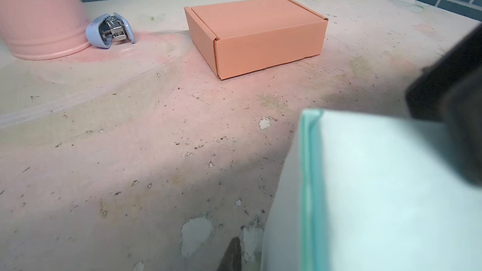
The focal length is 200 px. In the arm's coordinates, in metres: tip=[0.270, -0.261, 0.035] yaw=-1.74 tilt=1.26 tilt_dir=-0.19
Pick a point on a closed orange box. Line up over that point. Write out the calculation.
Closed orange box: pixel (256, 33)
Where the gripper would land: (253, 264)
Gap right in the picture ~ -0.001 m
Gap up in the picture ~ 0.191 m
Picture right, in the arm's axes = (cos(yaw), sin(yaw)) = (cos(-1.74), sin(-1.74)) = (-0.168, -0.986)
Picture up, in the arm's axes = (-sin(yaw), cos(yaw)) = (0.986, -0.168)
Move = gap right * picture right + gap up * picture up = -0.001 * (-0.168, -0.986) + 0.191 * (0.986, -0.168) = (0.188, -0.031) m
New position = tip + move = (0.270, -0.261) + (0.188, -0.031) = (0.458, -0.292) m
Distance to move = sqrt(0.188**2 + (-0.031)**2) = 0.191 m
Already lined up (within 0.02 m)? 0.191 >= 0.02, so no
